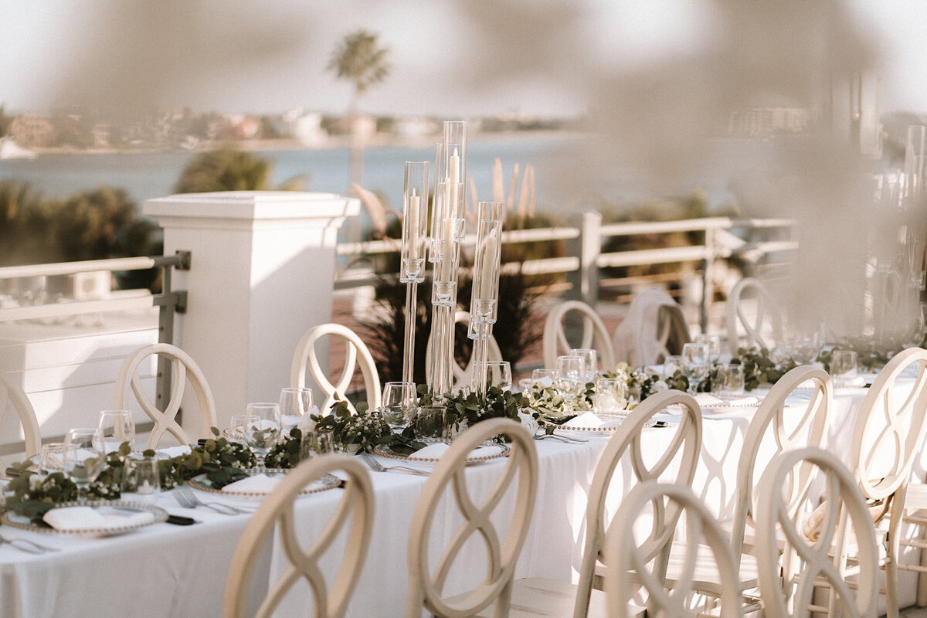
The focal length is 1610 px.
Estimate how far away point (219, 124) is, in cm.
193.9
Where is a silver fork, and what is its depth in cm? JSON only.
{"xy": [195, 502], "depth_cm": 365.6}
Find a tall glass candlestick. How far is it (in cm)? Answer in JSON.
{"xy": [412, 250], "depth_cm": 436.9}
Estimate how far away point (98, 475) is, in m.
3.520
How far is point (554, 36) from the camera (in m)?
2.500
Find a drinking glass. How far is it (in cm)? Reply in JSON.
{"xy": [83, 458], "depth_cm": 353.7}
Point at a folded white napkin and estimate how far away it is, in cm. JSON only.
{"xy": [93, 519], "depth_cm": 337.9}
